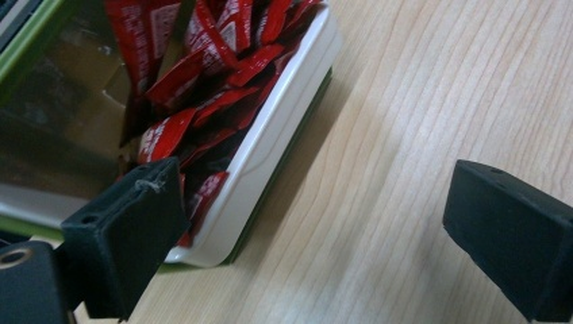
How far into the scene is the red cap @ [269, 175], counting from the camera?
I don't see a red cap.
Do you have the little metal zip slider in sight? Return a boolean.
false
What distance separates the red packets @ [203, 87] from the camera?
12.9 centimetres
